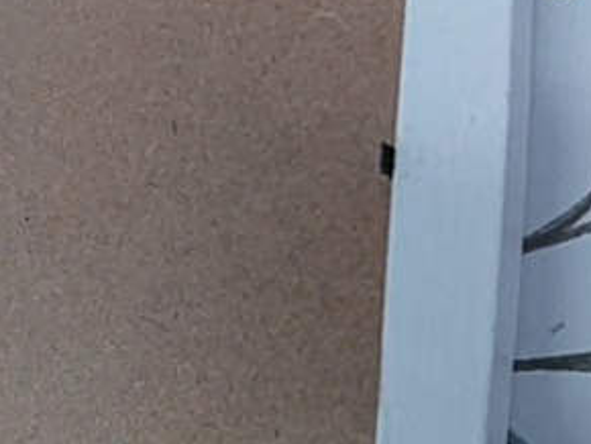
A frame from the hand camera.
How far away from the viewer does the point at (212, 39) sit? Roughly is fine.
Roughly 5 inches
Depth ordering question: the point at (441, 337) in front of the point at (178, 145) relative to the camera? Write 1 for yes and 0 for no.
1
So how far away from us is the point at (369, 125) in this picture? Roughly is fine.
Roughly 4 inches
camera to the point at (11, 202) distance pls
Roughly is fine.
Roughly 6 inches
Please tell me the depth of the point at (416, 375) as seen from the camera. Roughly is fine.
Roughly 4 inches
